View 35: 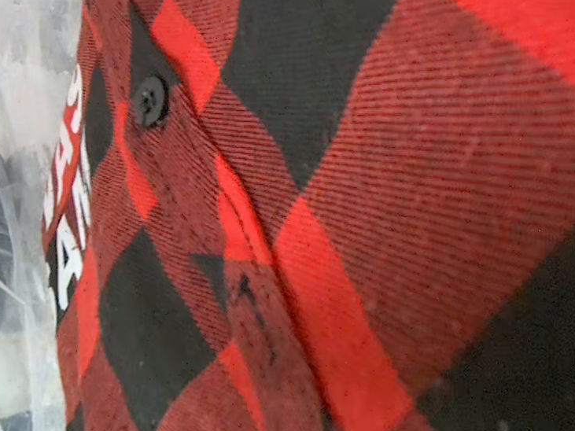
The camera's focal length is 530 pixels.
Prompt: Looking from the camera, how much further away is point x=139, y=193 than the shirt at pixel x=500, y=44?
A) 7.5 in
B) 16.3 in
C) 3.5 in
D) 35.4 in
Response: C

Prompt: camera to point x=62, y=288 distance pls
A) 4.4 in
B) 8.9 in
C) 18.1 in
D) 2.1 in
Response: B

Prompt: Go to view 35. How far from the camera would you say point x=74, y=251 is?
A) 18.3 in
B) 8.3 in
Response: B

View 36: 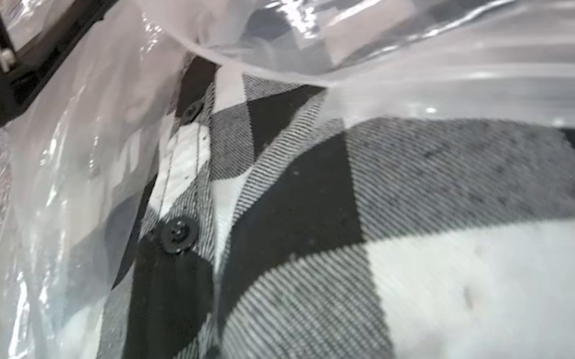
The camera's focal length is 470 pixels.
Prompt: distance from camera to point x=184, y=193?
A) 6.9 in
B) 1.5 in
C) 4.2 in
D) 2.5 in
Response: A

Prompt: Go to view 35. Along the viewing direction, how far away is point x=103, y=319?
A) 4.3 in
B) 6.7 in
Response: B

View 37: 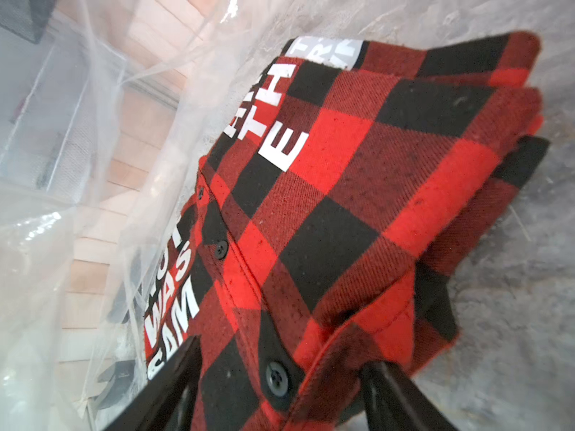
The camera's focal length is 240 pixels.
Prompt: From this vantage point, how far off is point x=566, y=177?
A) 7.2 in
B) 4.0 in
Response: B

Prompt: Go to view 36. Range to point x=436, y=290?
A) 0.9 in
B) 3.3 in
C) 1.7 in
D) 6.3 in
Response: B

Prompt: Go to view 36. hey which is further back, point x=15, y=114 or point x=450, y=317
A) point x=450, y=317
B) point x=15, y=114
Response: B

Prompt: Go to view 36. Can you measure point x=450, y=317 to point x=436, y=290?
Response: 0.2 in

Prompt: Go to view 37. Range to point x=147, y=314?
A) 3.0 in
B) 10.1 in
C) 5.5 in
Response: B

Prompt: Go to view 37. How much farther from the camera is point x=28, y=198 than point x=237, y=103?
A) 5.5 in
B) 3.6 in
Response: B

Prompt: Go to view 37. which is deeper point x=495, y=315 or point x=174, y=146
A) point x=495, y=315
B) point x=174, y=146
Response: B

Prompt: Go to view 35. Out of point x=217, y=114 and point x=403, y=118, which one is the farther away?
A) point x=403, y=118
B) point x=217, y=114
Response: B

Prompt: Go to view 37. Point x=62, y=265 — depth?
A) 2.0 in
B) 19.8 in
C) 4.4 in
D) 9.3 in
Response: B

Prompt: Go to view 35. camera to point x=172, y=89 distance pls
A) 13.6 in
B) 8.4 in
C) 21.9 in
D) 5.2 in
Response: D

